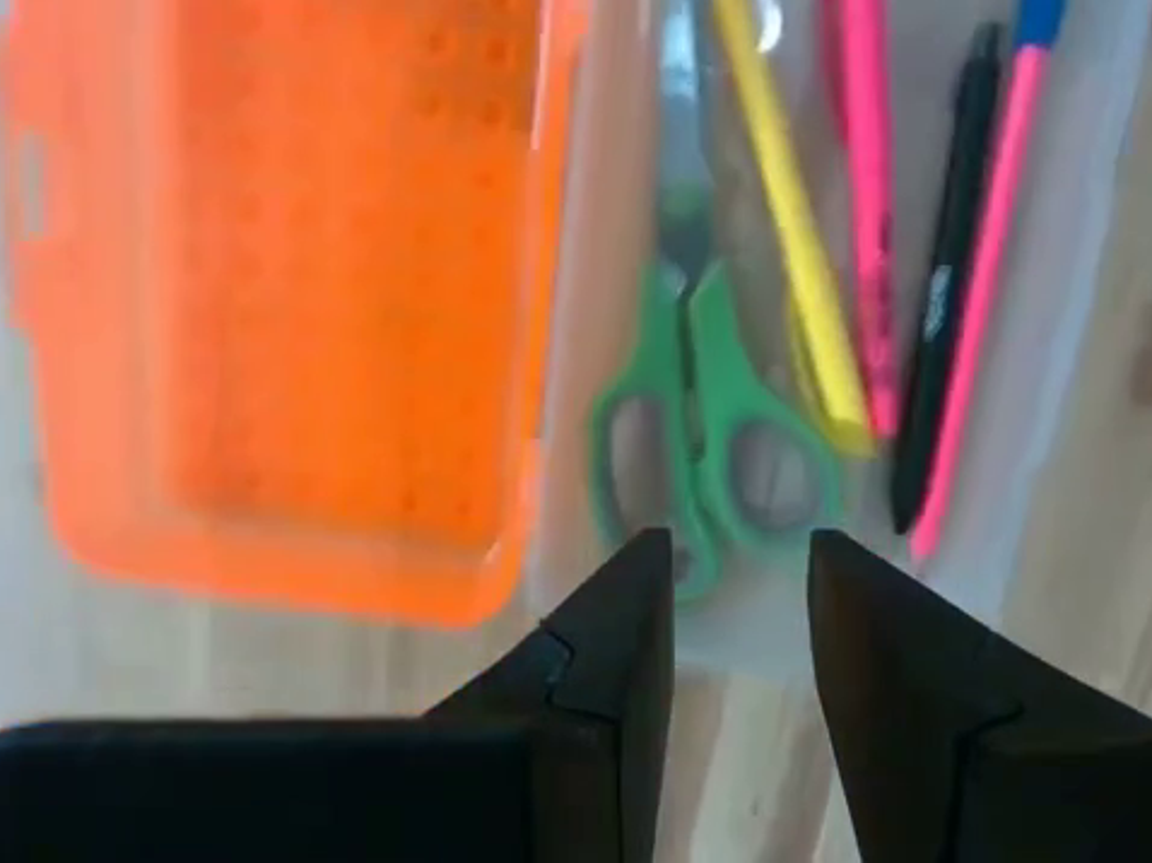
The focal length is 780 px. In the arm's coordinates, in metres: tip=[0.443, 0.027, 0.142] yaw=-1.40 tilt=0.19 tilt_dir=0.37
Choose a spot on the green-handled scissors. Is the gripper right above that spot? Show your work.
Green-handled scissors: pixel (688, 377)
Where the gripper would land: (732, 435)
Gap right in the image ≈ -0.012 m
Gap up in the image ≈ 0.017 m
Image right, in the arm's axes = (cos(yaw), sin(yaw)) = (cos(-1.40), sin(-1.40)) = (0.170, -0.985)
Image up, in the arm's axes = (-sin(yaw), cos(yaw)) = (0.985, 0.170)
Move = gap right × image right + gap up × image up = -0.012 × (0.170, -0.985) + 0.017 × (0.985, 0.170) = (0.015, 0.015) m
New position = tip + move = (0.443, 0.027) + (0.015, 0.015) = (0.458, 0.042) m
Length of the move = √(0.015² + 0.015²) = 0.021 m
Lined up (within 0.02 m)? 0.021 ≥ 0.02, so no
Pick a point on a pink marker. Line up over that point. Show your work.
Pink marker: pixel (994, 222)
Where the gripper would land: (732, 435)
Gap right in the image ≈ 0.073 m
Gap up in the image ≈ 0.060 m
Image right, in the arm's axes = (cos(yaw), sin(yaw)) = (cos(-1.40), sin(-1.40)) = (0.170, -0.985)
Image up, in the arm's axes = (-sin(yaw), cos(yaw)) = (0.985, 0.170)
Move = gap right × image right + gap up × image up = 0.073 × (0.170, -0.985) + 0.060 × (0.985, 0.170) = (0.072, -0.062) m
New position = tip + move = (0.443, 0.027) + (0.072, -0.062) = (0.515, -0.035) m
Length of the move = √(0.072² + (-0.062)²) = 0.095 m
Already lined up (within 0.02 m)? 0.095 ≥ 0.02, so no
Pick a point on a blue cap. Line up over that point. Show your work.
Blue cap: pixel (1037, 30)
Where the gripper would land: (732, 435)
Gap right in the image ≈ 0.080 m
Gap up in the image ≈ 0.109 m
Image right, in the arm's axes = (cos(yaw), sin(yaw)) = (cos(-1.40), sin(-1.40)) = (0.170, -0.985)
Image up, in the arm's axes = (-sin(yaw), cos(yaw)) = (0.985, 0.170)
Move = gap right × image right + gap up × image up = 0.080 × (0.170, -0.985) + 0.109 × (0.985, 0.170) = (0.121, -0.060) m
New position = tip + move = (0.443, 0.027) + (0.121, -0.060) = (0.564, -0.033) m
Length of the move = √(0.121² + (-0.060)²) = 0.135 m
Already lined up (within 0.02 m)? 0.135 ≥ 0.02, so no
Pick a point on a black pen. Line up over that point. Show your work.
Black pen: pixel (982, 68)
Where the gripper would land: (732, 435)
Gap right in the image ≈ 0.066 m
Gap up in the image ≈ 0.100 m
Image right, in the arm's axes = (cos(yaw), sin(yaw)) = (cos(-1.40), sin(-1.40)) = (0.170, -0.985)
Image up, in the arm's axes = (-sin(yaw), cos(yaw)) = (0.985, 0.170)
Move = gap right × image right + gap up × image up = 0.066 × (0.170, -0.985) + 0.100 × (0.985, 0.170) = (0.110, -0.048) m
New position = tip + move = (0.443, 0.027) + (0.110, -0.048) = (0.553, -0.021) m
Length of the move = √(0.110² + (-0.048)²) = 0.120 m
Already lined up (within 0.02 m)? 0.120 ≥ 0.02, so no
